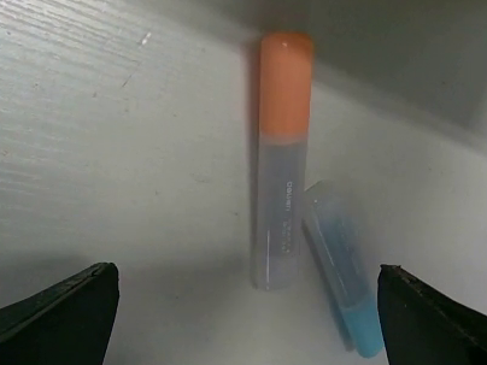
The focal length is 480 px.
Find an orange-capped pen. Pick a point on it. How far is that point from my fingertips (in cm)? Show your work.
Where the fingertips would meet: at (245, 274), depth ≈ 14.9 cm
Orange-capped pen: at (286, 51), depth ≈ 19.2 cm
Ahead = object depth − fingertip depth = 19.2 − 14.9 = 4.3 cm
Right of the fingertips ≈ 1.5 cm
Down from the fingertips ≈ -8.6 cm
Straight-line distance = √(ahead² + right² + down²) = √(4.3² + 1.5² + (-8.6)²) = 9.7 cm
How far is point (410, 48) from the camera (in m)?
0.259
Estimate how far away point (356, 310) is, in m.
0.278
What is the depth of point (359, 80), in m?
0.243
